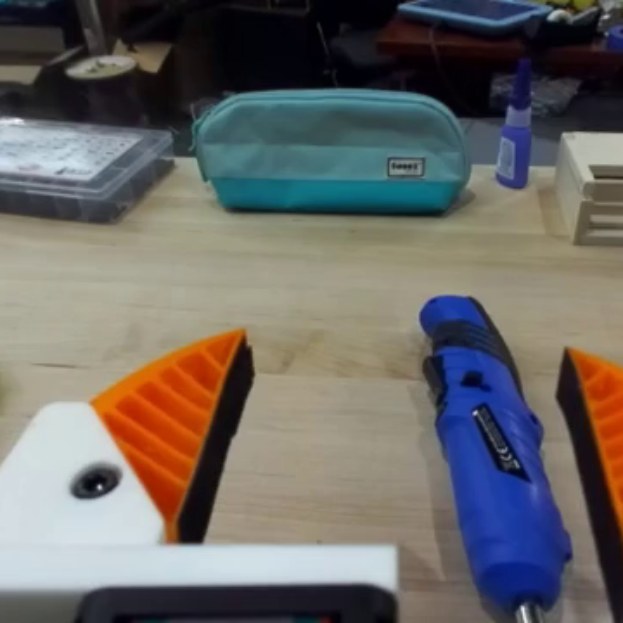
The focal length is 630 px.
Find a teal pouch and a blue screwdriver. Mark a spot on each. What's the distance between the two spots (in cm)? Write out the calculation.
Teal pouch: pixel (329, 154), depth ≈ 55.7 cm
Blue screwdriver: pixel (492, 440), depth ≈ 31.1 cm
Difference across the image ≈ 22.3 cm
Depth difference = 55.7 - 31.1 = 24.6 cm
Total distance = √(difference across the image² + depth difference²) = √(22.3² + 24.6²) = 33.2 cm
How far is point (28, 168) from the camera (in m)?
0.56
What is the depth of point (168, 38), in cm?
307.1
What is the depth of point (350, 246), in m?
0.53
